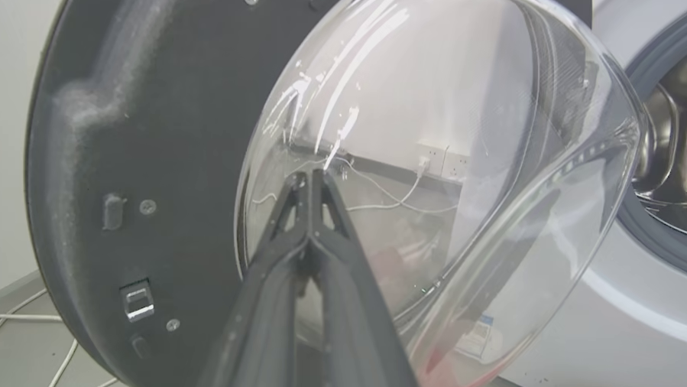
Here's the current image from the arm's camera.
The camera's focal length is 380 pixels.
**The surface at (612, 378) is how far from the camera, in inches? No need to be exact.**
That's 22 inches.

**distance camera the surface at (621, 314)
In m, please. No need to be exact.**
It's about 0.52 metres away.

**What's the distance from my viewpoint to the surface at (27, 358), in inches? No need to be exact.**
Estimated at 28 inches.

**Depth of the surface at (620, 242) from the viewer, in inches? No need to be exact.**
The surface at (620, 242) sits about 20 inches away.

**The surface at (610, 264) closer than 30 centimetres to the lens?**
No.

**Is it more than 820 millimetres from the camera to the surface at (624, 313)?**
No.

